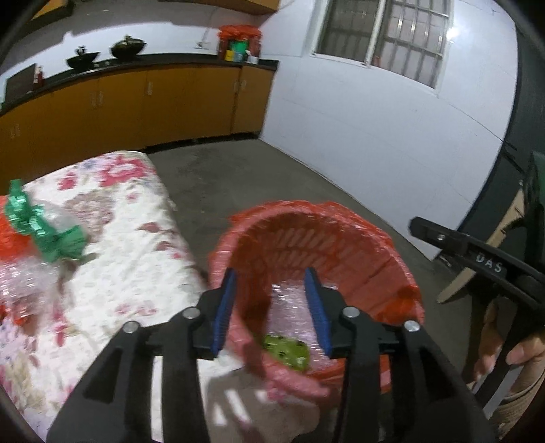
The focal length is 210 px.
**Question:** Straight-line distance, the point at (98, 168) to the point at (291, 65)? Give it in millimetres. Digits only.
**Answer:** 1818

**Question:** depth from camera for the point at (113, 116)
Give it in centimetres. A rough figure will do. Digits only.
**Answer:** 102

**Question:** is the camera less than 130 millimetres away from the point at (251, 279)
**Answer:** no

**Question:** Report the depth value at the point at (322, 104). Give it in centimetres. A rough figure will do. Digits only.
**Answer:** 141

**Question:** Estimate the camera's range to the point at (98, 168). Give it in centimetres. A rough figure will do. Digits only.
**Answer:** 30

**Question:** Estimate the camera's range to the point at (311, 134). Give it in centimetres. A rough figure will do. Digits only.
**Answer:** 160

